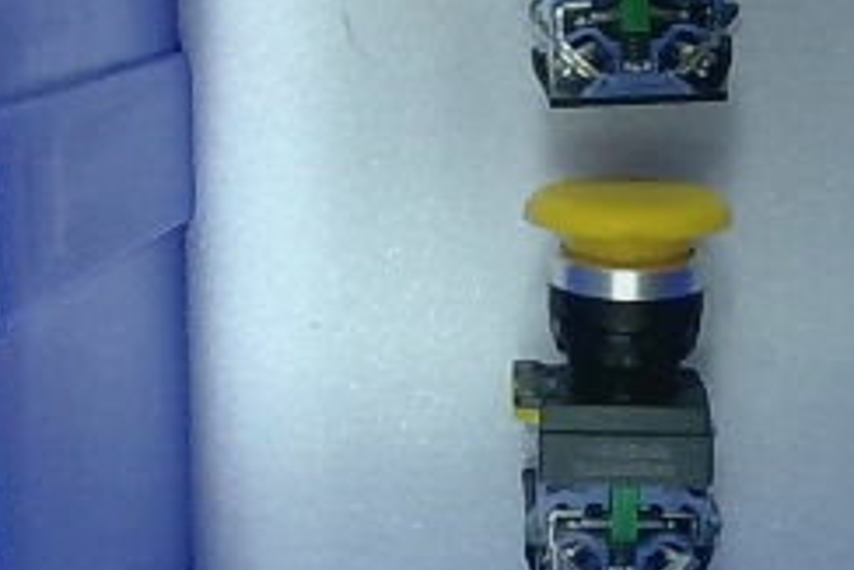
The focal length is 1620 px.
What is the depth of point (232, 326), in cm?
32.6
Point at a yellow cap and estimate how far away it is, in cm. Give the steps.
Location: (617, 222)
Edges: (540, 225), (726, 225)
Size in the image = 726 - 540 = 186 px
Real size ≈ 3.4 cm
Distance = focal length * real size / size in the image = 1620 * 3.4 / 186 = 29.6 cm
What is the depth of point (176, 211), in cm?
30.9
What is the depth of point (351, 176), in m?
0.323
